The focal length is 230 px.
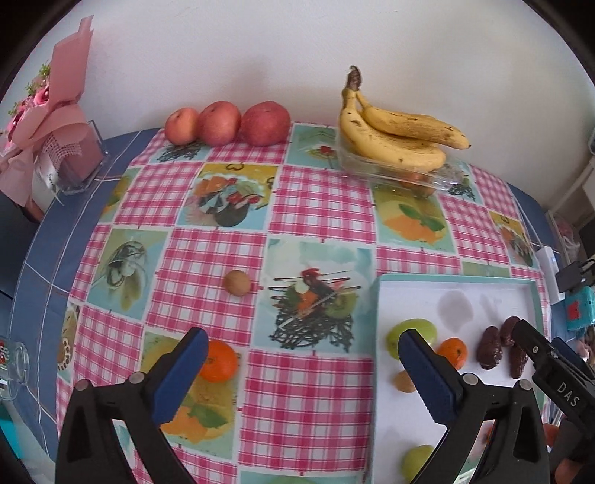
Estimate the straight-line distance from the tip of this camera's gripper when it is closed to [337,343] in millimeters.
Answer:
94

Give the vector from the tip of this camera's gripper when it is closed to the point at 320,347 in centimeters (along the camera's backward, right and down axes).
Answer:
(-7.4, 1.8, 4.5)

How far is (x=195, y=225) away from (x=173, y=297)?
91mm

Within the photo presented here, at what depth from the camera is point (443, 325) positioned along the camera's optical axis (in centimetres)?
21.2

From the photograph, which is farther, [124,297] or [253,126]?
[253,126]

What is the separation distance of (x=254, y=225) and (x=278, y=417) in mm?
203

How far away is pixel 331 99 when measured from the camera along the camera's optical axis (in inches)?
12.55

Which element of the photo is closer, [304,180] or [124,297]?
[124,297]

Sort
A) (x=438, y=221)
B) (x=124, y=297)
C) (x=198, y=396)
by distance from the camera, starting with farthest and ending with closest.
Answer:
(x=438, y=221) > (x=124, y=297) > (x=198, y=396)

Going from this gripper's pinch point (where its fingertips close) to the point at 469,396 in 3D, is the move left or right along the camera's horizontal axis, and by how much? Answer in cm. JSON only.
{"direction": "right", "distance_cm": 5.8}

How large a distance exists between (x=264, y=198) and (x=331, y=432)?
267 mm

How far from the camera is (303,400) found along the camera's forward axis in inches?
7.16

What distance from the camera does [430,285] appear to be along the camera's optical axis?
0.730 ft

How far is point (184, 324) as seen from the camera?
0.205 m

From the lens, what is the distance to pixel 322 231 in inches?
9.98

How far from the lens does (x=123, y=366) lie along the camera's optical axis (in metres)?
0.176

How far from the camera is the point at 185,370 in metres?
0.079

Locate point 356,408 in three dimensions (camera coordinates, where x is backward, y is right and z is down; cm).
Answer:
(-17.9, 5.2, 13.7)

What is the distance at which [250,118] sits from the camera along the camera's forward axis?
0.924ft

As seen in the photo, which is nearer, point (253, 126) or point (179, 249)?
point (179, 249)

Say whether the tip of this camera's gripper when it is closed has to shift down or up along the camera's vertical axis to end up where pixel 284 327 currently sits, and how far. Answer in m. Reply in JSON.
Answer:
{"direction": "down", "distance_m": 0.027}

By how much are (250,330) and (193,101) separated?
0.422m

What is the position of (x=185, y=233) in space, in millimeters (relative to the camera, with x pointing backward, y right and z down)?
(-248, -139, -34)

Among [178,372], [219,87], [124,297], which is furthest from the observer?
[219,87]

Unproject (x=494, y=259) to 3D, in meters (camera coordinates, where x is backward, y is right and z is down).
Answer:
(-0.248, 0.285, -0.004)

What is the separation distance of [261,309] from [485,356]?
25.1 cm

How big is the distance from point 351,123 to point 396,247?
0.512ft
